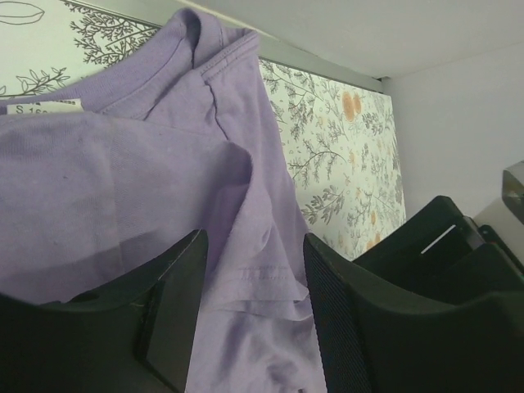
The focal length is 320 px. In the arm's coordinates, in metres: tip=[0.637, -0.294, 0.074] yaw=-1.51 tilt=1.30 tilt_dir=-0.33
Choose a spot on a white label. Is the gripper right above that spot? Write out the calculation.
White label: pixel (62, 106)
Spot straight below the gripper: (223, 240)
Error right in the image ≈ -0.073 m
Error up in the image ≈ 0.047 m
Image right, in the arm's axes = (cos(yaw), sin(yaw)) = (cos(-1.51), sin(-1.51)) = (0.061, -0.998)
Image up, in the arm's axes = (-sin(yaw), cos(yaw)) = (0.998, 0.061)
Move = error right * image right + error up * image up = -0.073 * (0.061, -0.998) + 0.047 * (0.998, 0.061) = (0.042, 0.076) m
Target = tip + move = (0.637, -0.294) + (0.042, 0.076) = (0.679, -0.218) m
Length of the move = sqrt(0.042^2 + 0.076^2) = 0.087 m
Lined up (within 0.02 m)? 0.087 >= 0.02, so no
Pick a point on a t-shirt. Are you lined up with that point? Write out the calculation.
T-shirt: pixel (169, 153)
Spot straight below the gripper: (223, 240)
Error right in the image ≈ -0.019 m
Error up in the image ≈ 0.044 m
Image right, in the arm's axes = (cos(yaw), sin(yaw)) = (cos(-1.51), sin(-1.51)) = (0.061, -0.998)
Image up, in the arm's axes = (-sin(yaw), cos(yaw)) = (0.998, 0.061)
Move = error right * image right + error up * image up = -0.019 * (0.061, -0.998) + 0.044 * (0.998, 0.061) = (0.043, 0.022) m
Target = tip + move = (0.637, -0.294) + (0.043, 0.022) = (0.680, -0.272) m
Length of the move = sqrt(0.043^2 + 0.022^2) = 0.048 m
Lined up (within 0.02 m)? 0.048 >= 0.02, so no
